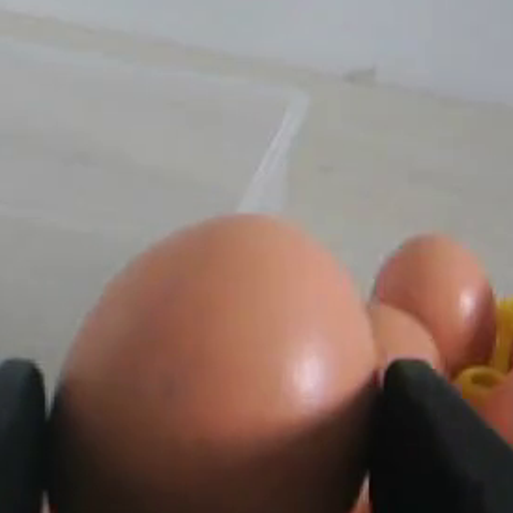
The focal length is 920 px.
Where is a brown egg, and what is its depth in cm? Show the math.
Pixel: (212, 410)
Edge pixels: (51, 416), (367, 435)
Size in the image = √((367 − 51)² + (435 − 416)²) = 317 px
Physical size ≈ 3.7 cm
Depth = focal length × physical size / size in the image = 920 × 3.7 / 317 = 10.7 cm
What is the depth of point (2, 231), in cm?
45.1
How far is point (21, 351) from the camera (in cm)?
37.3
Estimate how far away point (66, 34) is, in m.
0.67
